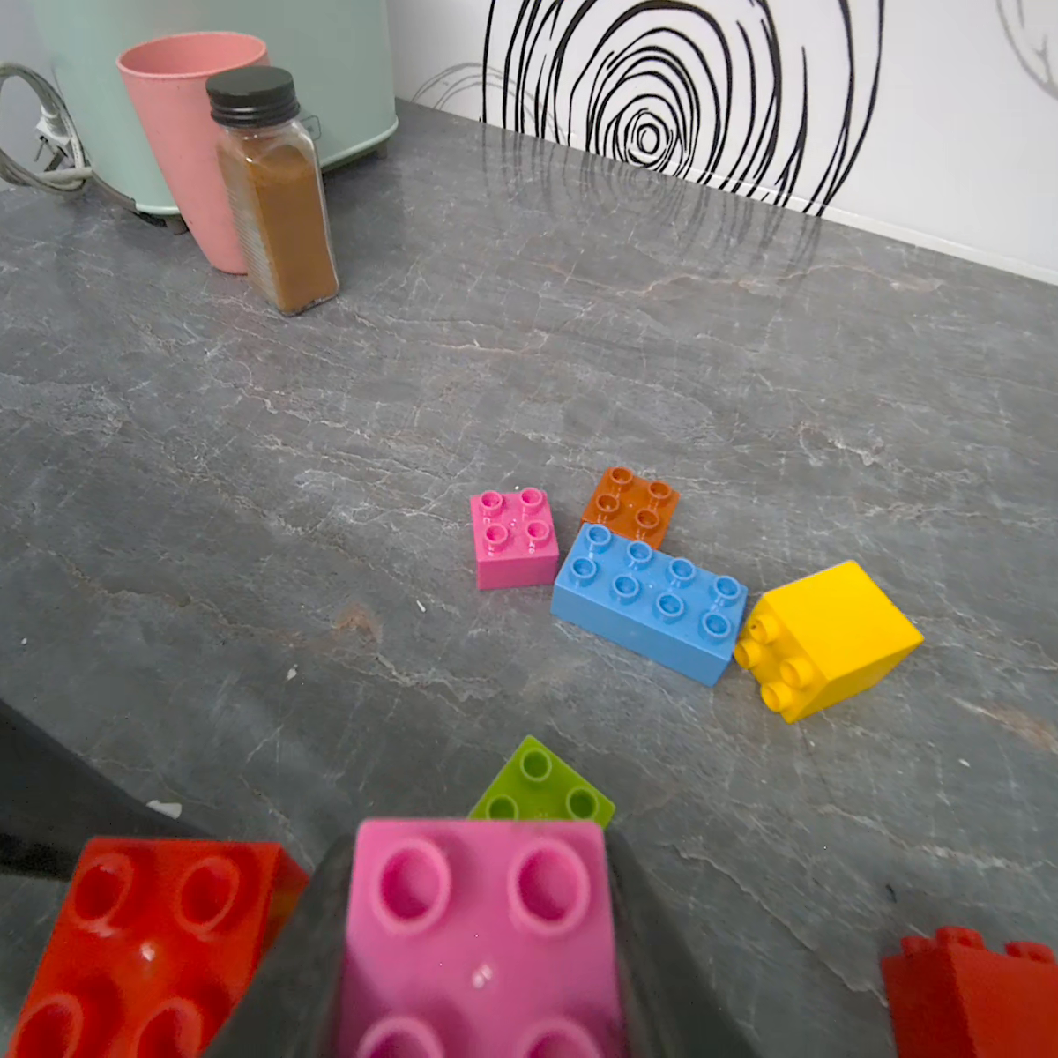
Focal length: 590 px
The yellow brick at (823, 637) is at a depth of 19 centimetres.
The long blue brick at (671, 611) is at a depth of 21 centimetres.
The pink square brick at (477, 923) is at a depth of 7 centimetres.
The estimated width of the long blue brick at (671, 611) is 4 centimetres.
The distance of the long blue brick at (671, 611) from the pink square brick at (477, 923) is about 16 centimetres.
